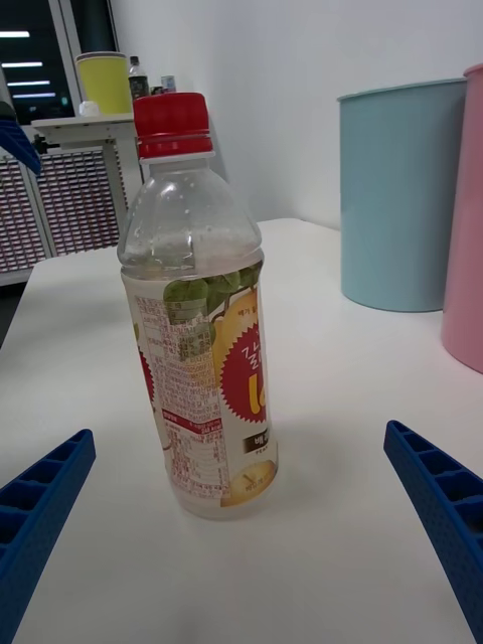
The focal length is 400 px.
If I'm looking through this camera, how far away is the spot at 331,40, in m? 0.704 m
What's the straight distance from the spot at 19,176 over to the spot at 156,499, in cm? 319.3 cm
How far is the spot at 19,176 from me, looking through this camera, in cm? 279.5 cm
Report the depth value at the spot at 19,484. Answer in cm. 10.7 cm
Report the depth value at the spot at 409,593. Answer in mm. 173 mm
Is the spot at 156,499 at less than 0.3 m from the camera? Yes
